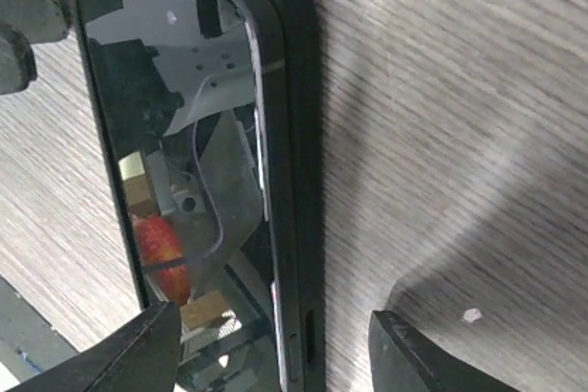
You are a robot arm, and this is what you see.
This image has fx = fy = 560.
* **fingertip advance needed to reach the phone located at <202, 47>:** 2.8 centimetres
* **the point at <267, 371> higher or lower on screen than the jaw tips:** Lower
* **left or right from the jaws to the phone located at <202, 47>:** Left
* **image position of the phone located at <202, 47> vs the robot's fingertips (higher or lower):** Higher
